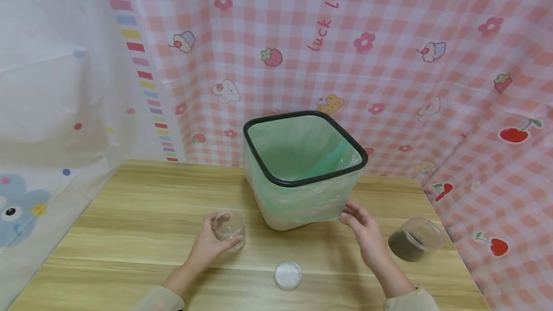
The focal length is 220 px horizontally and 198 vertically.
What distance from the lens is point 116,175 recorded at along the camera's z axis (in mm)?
688

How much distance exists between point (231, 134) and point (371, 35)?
425 mm

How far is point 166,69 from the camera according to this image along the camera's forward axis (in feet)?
1.40

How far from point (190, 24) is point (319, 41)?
0.789 ft

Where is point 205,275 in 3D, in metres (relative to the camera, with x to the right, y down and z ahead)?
(-0.167, 0.313, 0.523)

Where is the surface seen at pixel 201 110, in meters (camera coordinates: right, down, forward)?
(-0.202, -0.133, 0.599)

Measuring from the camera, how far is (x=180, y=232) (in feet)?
1.92

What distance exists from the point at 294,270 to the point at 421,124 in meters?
0.52

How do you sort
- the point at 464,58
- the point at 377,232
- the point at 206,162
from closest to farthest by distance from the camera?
the point at 377,232 < the point at 464,58 < the point at 206,162

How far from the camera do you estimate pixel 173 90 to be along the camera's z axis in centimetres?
47.1

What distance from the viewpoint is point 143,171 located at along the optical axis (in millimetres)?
709

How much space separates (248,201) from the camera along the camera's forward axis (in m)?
0.67

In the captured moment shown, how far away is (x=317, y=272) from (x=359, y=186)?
333mm

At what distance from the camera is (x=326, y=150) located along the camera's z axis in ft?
1.82

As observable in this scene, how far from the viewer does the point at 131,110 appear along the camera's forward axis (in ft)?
1.95

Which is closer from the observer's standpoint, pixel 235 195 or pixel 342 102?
pixel 342 102

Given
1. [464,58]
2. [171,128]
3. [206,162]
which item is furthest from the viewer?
[206,162]

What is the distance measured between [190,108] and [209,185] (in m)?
0.28

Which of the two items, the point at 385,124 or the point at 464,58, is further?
the point at 385,124

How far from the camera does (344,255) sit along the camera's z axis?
0.56m

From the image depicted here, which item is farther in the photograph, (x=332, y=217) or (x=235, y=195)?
(x=235, y=195)

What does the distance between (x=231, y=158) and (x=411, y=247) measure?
582mm

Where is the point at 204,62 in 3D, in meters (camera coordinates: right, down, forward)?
(-0.156, -0.225, 0.485)
